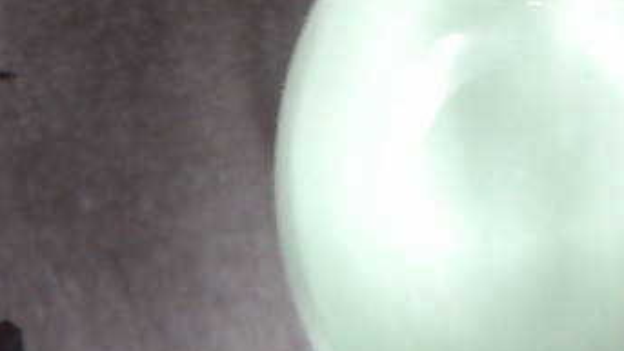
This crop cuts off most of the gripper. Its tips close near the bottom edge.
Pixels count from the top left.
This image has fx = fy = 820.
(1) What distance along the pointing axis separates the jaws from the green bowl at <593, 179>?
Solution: 3.5 in.
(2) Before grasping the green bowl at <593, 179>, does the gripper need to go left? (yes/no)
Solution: No.
